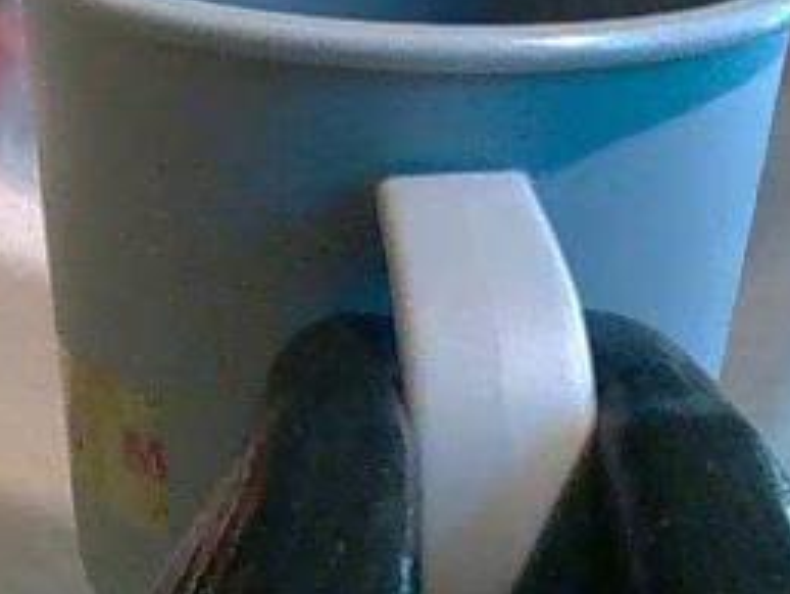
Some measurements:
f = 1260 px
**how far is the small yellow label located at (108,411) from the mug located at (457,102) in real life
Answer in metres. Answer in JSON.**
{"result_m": 0.055}

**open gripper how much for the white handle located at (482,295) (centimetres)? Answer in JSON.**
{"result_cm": 1.1}

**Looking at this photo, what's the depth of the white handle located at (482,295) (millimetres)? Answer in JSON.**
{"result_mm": 78}

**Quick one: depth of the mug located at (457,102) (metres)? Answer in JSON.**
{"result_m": 0.092}

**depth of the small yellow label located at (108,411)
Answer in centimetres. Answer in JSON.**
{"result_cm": 12.7}

